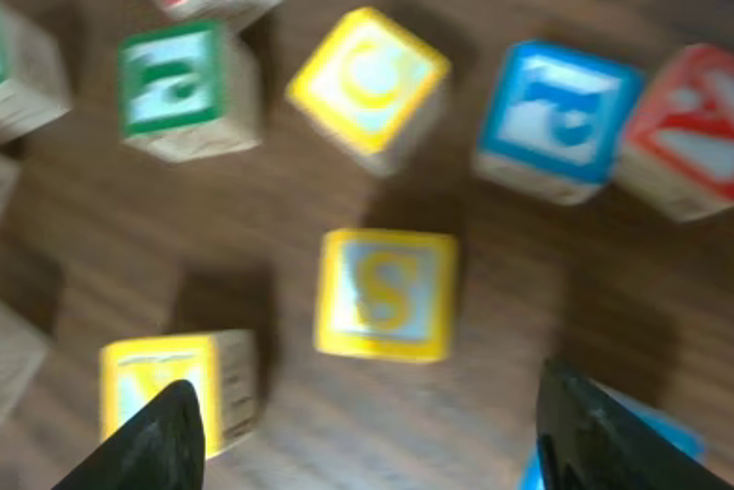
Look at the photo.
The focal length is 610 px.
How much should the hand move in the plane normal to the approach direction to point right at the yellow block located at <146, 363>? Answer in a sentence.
The sideways and vertical offset from the gripper's axis to the yellow block located at <146, 363> is 5.3 cm left and 3.1 cm down.

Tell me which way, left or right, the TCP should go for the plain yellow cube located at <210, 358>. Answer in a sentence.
The lateral correction needed for the plain yellow cube located at <210, 358> is to the left.

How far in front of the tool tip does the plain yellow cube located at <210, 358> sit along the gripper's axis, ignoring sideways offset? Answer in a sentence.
Ignoring sideways offset, the plain yellow cube located at <210, 358> is ahead of the fingertips along the approach axis by 5.1 cm.

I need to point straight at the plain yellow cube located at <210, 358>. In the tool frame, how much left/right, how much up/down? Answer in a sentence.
Aligning the claw with the plain yellow cube located at <210, 358> in the end effector's frame takes 3.6 cm left and 2.8 cm down.

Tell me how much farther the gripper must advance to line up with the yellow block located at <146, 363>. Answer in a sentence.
Along the gripper's pointing direction, the yellow block located at <146, 363> lies ahead of the fingertips by 5.2 cm.

